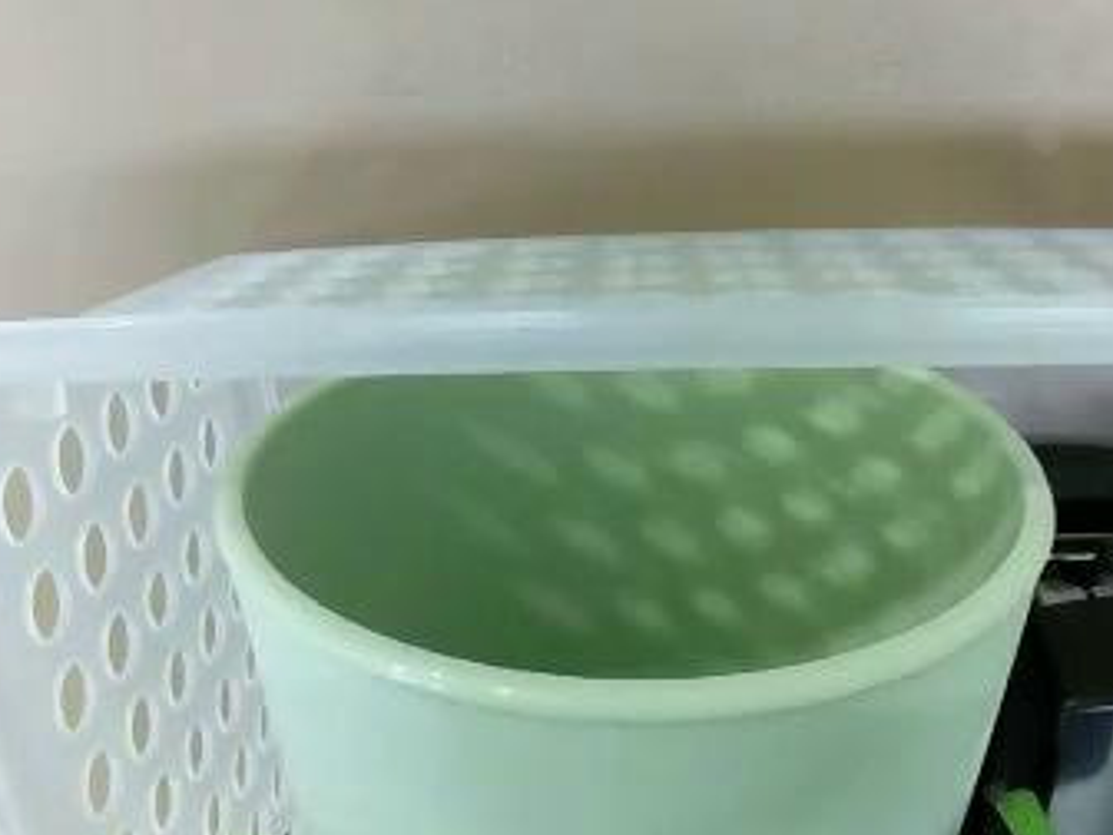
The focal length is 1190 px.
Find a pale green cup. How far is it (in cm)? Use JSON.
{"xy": [498, 591], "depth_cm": 13.4}
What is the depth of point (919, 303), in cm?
9.6
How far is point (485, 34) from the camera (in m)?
0.155
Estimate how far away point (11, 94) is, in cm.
16.0
